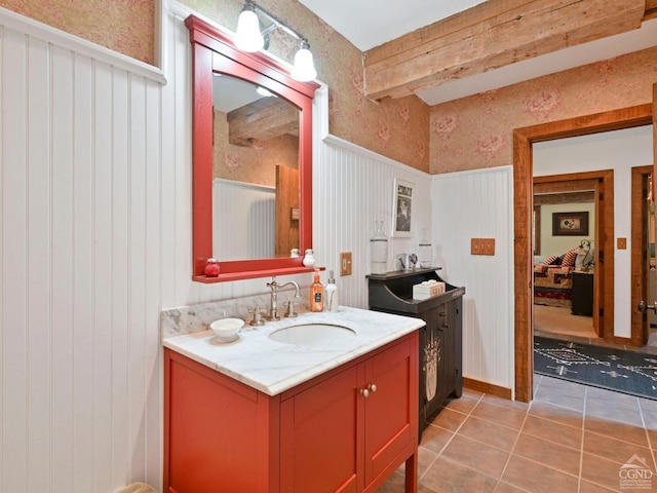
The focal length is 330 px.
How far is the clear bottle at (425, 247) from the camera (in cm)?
285.4
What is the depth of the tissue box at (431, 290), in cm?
221.5
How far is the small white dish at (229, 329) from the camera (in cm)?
121.5
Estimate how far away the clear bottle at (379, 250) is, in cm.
229.9
